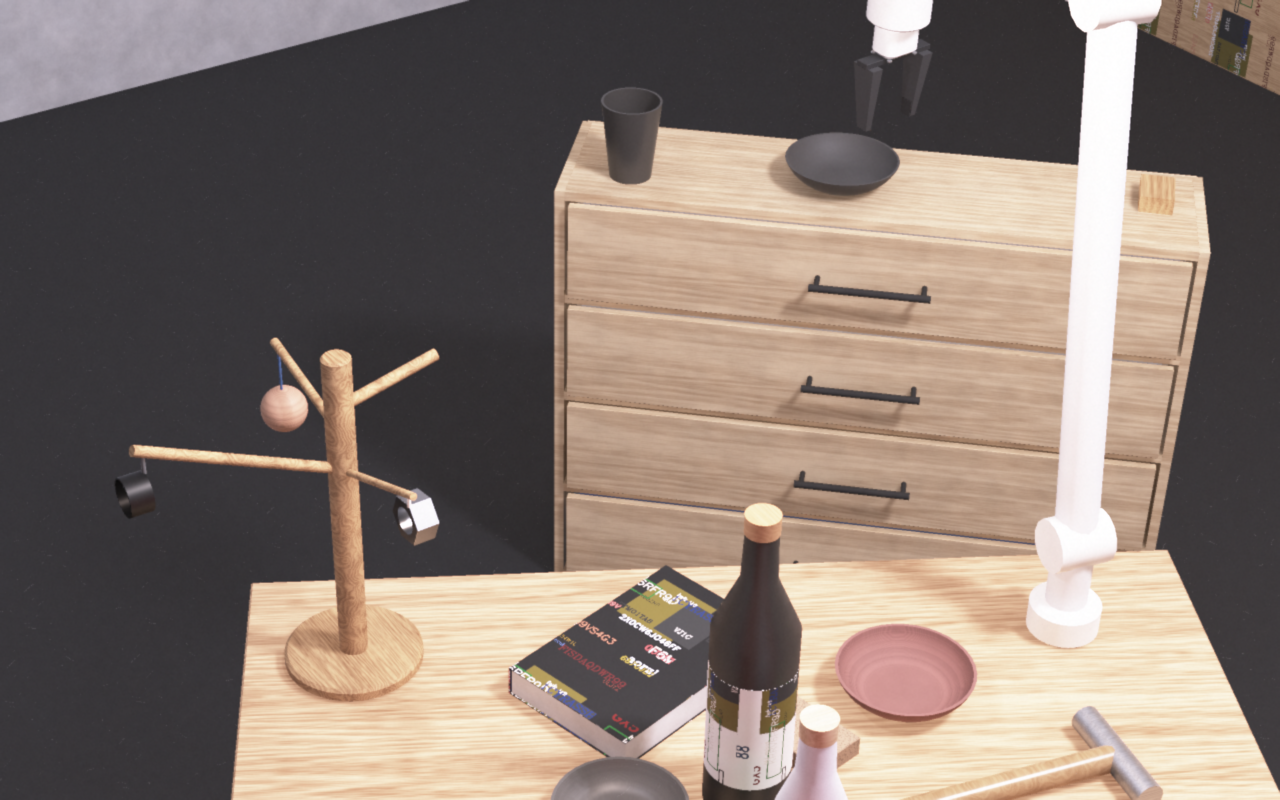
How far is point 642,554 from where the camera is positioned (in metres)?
3.405

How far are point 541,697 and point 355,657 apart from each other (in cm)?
18.2

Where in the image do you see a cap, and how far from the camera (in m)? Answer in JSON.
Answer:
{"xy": [135, 494], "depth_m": 1.832}

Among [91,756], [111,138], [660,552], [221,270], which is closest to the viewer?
[91,756]

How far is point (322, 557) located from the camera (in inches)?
137.73

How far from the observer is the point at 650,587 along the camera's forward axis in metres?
2.133

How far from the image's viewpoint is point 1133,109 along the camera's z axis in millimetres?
4887

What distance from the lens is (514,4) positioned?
5.286 meters

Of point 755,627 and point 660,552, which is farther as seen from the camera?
point 660,552

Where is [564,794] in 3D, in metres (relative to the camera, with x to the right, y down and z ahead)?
(-0.065, 0.338, 1.917)

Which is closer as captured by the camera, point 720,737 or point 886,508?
point 720,737

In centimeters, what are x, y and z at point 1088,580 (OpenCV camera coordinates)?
(41.9, 16.9, 209.5)

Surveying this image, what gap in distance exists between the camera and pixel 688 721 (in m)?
2.020

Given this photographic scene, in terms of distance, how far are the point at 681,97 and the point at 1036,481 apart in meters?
1.903

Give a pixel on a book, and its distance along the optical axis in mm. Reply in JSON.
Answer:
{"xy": [626, 667], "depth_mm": 2035}

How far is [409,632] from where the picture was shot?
2.096m

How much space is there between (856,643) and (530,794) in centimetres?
34.8

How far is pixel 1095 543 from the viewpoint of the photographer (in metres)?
2.063

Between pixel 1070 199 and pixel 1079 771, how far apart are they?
4.345 feet
